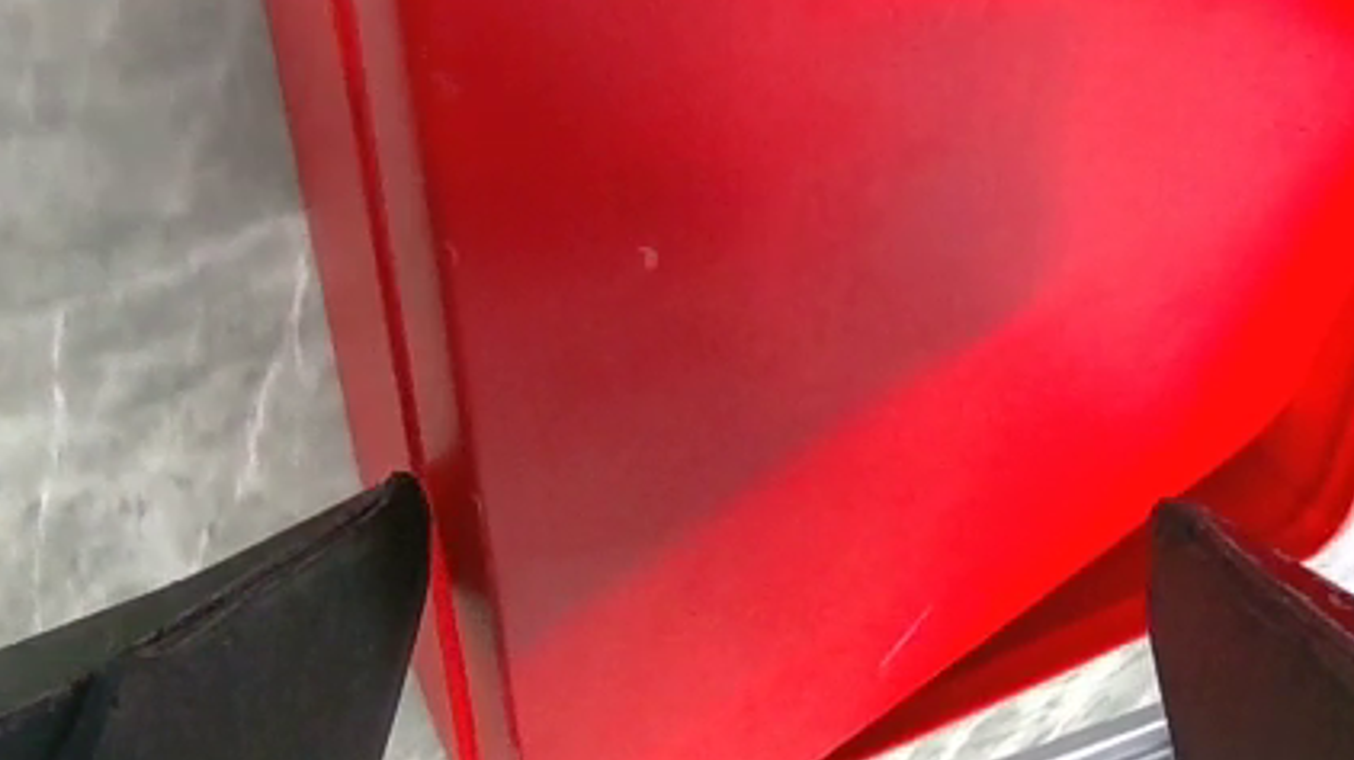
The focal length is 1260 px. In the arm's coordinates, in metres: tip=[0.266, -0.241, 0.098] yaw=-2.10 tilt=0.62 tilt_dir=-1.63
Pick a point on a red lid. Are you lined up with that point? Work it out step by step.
Red lid: pixel (861, 33)
Where the gripper would land, going straight down: (756, 489)
Error right in the image ≈ 0.013 m
Error up in the image ≈ 0.055 m
Image right, in the arm's axes = (cos(yaw), sin(yaw)) = (cos(-2.10), sin(-2.10)) = (-0.505, -0.863)
Image up, in the arm's axes = (-sin(yaw), cos(yaw)) = (0.863, -0.505)
Move = error right · image right + error up · image up = 0.013 · (-0.505, -0.863) + 0.055 · (0.863, -0.505) = (0.041, -0.039) m
Goal = tip + move = (0.266, -0.241) + (0.041, -0.039) = (0.307, -0.280) m
Length of the move = √(0.041² + (-0.039)²) = 0.057 m
Lined up (within 0.02 m)? 0.057 ≥ 0.02, so no
